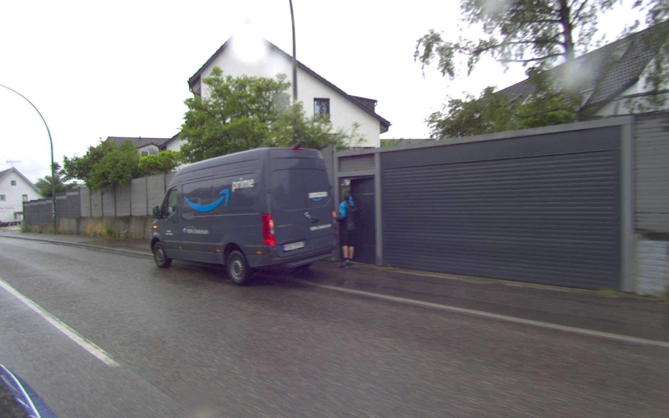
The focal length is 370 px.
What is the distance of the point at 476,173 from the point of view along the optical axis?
737cm

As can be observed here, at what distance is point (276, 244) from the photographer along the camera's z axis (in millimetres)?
6819

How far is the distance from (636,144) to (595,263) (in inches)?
75.0

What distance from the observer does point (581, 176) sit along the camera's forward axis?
6.31 meters

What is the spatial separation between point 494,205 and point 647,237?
2.23 meters

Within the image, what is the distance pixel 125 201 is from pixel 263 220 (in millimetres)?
15045

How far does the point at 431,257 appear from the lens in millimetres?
8027

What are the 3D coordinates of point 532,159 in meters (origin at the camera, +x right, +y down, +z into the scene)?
(3.51, -0.85, 6.78)

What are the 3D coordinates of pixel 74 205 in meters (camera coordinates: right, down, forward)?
(-16.81, -0.22, 23.59)

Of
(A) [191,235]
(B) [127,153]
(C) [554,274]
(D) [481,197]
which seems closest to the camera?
(C) [554,274]

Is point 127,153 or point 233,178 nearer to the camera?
point 233,178

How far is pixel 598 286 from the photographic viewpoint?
621cm

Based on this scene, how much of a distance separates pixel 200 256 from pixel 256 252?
2086mm

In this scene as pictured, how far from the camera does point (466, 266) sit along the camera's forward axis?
7546mm

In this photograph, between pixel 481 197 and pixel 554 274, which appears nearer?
pixel 554 274

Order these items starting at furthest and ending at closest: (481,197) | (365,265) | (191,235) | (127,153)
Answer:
(127,153) > (365,265) > (191,235) > (481,197)

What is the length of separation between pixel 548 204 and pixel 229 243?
19.6 ft

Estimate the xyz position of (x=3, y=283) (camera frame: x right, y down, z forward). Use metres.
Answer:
(-7.41, 1.61, 8.09)

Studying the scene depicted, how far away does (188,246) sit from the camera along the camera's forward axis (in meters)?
8.58

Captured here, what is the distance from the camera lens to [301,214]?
7213 mm

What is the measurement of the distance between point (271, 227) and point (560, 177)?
5.05m

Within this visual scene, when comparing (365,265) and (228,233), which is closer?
(228,233)

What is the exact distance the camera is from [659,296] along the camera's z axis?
565cm
